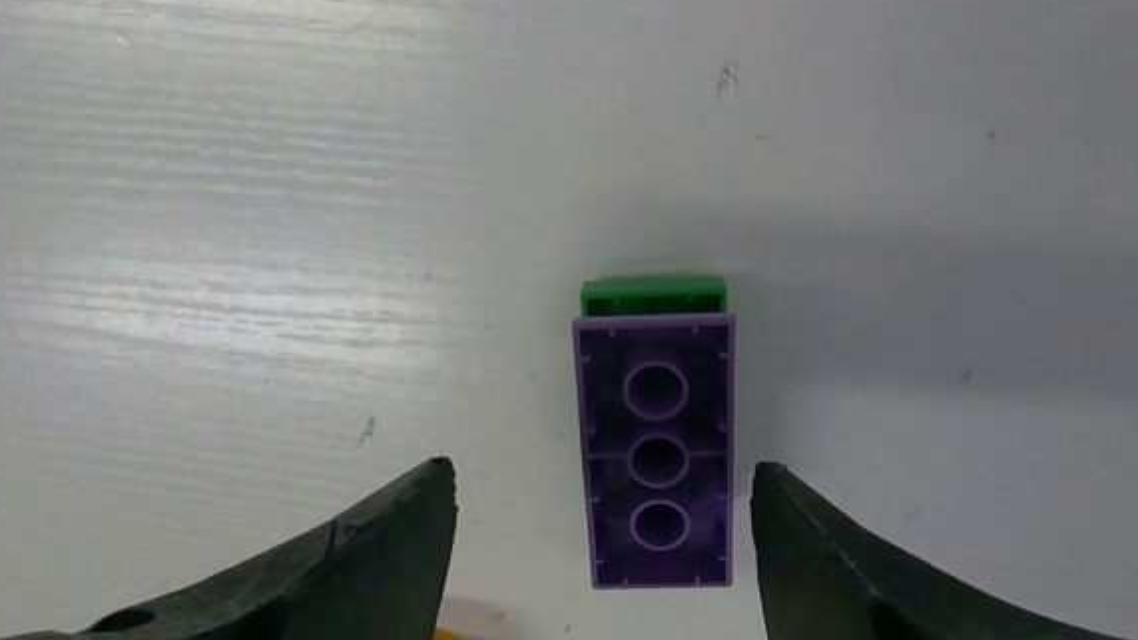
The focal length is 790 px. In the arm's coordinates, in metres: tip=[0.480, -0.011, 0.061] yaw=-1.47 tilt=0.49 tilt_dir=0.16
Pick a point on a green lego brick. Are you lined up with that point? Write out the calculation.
Green lego brick: at (640, 294)
Going straight down, the gripper lands at: (606, 432)
Offset right in the image ≈ 0.007 m
Offset up in the image ≈ 0.024 m
Image right, in the arm's axes = (cos(yaw), sin(yaw)) = (cos(-1.47), sin(-1.47)) = (0.101, -0.995)
Image up, in the arm's axes = (-sin(yaw), cos(yaw)) = (0.995, 0.101)
Move = offset right * image right + offset up * image up = 0.007 * (0.101, -0.995) + 0.024 * (0.995, 0.101) = (0.025, -0.005) m
New position = tip + move = (0.480, -0.011) + (0.025, -0.005) = (0.505, -0.016) m
Distance to move = sqrt(0.025^2 + (-0.005)^2) = 0.025 m
Lined up (within 0.02 m)? 0.025 >= 0.02, so no
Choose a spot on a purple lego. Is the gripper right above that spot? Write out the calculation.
Purple lego: at (654, 373)
Going straight down, the gripper lands at: (606, 432)
Offset right in the image ≈ 0.010 m
Offset up in the image ≈ 0.011 m
Image right, in the arm's axes = (cos(yaw), sin(yaw)) = (cos(-1.47), sin(-1.47)) = (0.101, -0.995)
Image up, in the arm's axes = (-sin(yaw), cos(yaw)) = (0.995, 0.101)
Move = offset right * image right + offset up * image up = 0.010 * (0.101, -0.995) + 0.011 * (0.995, 0.101) = (0.012, -0.009) m
New position = tip + move = (0.480, -0.011) + (0.012, -0.009) = (0.492, -0.020) m
Distance to move = sqrt(0.012^2 + (-0.009)^2) = 0.015 m
Lined up (within 0.02 m)? 0.015 < 0.02, so yes
